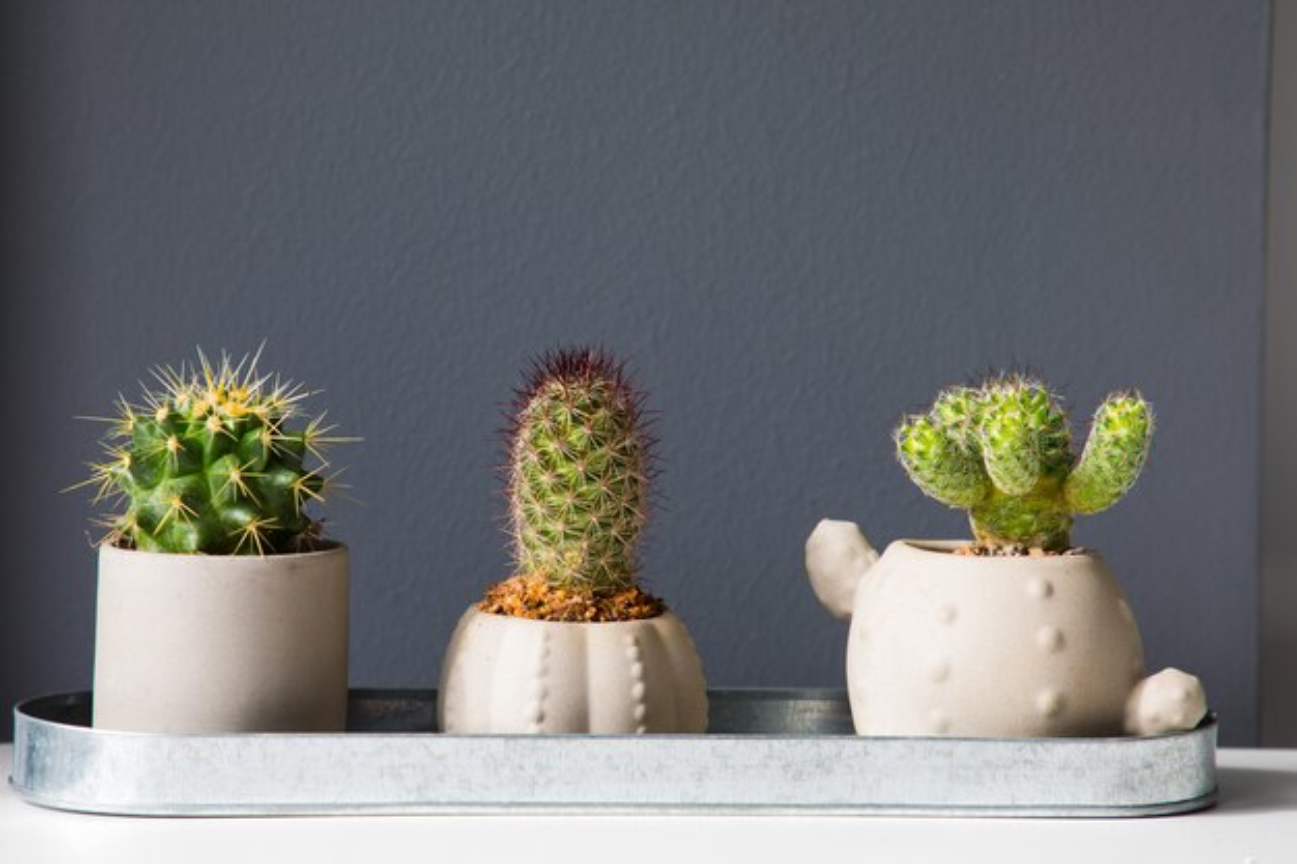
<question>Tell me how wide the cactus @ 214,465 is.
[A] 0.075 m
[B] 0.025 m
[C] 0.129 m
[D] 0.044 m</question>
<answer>A</answer>
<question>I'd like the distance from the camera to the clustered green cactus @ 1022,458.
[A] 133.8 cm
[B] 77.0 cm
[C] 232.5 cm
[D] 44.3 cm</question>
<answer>B</answer>
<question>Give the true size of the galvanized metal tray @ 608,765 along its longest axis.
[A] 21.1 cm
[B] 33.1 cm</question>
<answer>B</answer>
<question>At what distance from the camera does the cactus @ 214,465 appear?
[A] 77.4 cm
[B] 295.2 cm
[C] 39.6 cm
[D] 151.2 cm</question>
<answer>A</answer>
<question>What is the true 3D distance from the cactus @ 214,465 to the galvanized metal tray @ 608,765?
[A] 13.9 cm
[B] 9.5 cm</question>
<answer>A</answer>
